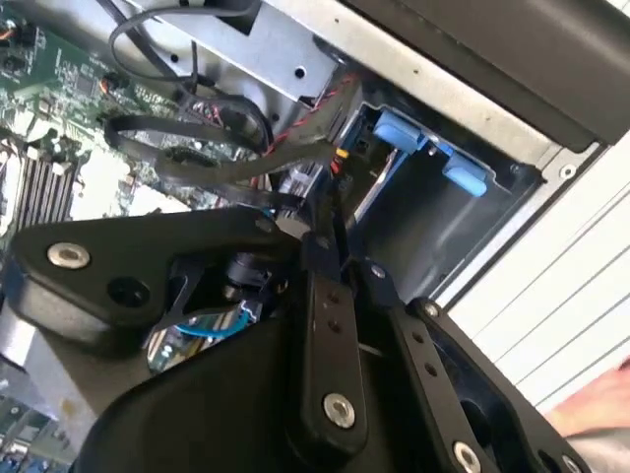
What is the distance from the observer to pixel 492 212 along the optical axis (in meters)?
0.16

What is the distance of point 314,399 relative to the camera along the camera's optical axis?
0.07 m

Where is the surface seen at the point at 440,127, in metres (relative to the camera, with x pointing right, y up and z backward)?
(0.046, 0.039, -0.141)

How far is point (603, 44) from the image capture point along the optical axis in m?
0.11

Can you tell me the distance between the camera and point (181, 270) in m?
0.09

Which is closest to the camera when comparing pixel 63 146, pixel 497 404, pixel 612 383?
pixel 497 404

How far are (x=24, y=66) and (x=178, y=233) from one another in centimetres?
28.6

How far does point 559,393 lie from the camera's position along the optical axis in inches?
15.75

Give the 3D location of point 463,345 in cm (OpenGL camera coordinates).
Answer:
(4.1, -3.0, -10.6)

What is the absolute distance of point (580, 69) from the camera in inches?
4.51

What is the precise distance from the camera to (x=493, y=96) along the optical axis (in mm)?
120

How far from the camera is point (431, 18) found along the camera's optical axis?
0.365ft

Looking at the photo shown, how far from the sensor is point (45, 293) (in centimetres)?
6.4

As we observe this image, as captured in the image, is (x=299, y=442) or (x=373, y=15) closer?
(x=299, y=442)

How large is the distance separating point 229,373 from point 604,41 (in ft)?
0.45

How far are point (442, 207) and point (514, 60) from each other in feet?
0.32

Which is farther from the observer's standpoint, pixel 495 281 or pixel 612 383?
pixel 612 383

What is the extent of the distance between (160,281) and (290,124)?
0.23 metres

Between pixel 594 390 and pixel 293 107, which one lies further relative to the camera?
pixel 594 390

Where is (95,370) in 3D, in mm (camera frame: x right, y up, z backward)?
(-37, -23, -66)

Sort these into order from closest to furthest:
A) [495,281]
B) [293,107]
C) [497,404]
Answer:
[497,404], [293,107], [495,281]

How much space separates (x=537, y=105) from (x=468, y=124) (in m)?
0.02

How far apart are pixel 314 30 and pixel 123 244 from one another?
8.3cm
